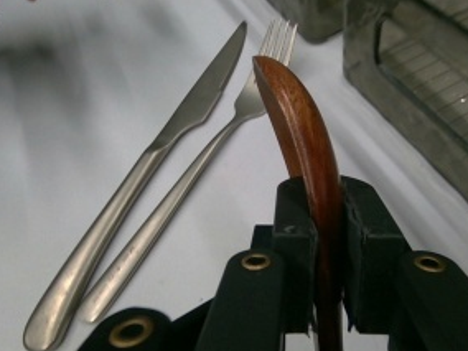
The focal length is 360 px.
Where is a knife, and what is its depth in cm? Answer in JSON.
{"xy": [51, 313], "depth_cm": 16.2}
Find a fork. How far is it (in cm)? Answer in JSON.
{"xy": [277, 42], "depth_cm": 23.0}
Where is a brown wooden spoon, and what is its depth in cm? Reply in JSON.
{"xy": [292, 111], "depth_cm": 8.6}
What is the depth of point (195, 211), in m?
0.18
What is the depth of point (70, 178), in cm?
20.8
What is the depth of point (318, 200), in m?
0.08
